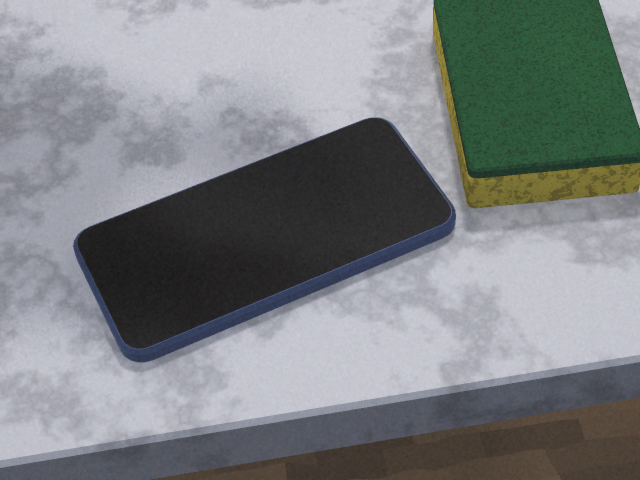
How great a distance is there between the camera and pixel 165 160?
58.7 centimetres

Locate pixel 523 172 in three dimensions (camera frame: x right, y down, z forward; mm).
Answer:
(82, -27, 543)

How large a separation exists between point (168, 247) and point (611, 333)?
0.583ft

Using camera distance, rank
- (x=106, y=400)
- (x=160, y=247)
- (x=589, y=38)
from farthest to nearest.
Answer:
(x=589, y=38) → (x=160, y=247) → (x=106, y=400)

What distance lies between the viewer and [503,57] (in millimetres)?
580

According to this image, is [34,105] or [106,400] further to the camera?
[34,105]

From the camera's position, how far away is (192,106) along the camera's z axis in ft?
1.991

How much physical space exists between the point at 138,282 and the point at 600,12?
0.769 ft

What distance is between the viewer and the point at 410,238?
0.542 metres

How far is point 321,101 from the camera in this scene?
60.5 centimetres

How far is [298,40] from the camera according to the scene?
630 mm

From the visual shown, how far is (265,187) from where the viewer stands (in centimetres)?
56.3

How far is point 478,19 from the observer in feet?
1.953

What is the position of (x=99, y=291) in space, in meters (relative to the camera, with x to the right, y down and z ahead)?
(-0.087, 0.020, 0.534)

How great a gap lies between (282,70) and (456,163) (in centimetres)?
9.7

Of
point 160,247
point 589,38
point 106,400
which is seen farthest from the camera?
point 589,38

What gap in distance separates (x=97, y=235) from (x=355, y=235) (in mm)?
105

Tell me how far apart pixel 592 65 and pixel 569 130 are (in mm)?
40

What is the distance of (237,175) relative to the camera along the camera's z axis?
0.568 m

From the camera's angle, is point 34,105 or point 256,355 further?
point 34,105

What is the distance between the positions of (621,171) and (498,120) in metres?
0.054

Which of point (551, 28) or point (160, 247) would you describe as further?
point (551, 28)

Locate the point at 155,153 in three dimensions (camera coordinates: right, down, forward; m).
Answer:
(-0.072, -0.038, 0.590)
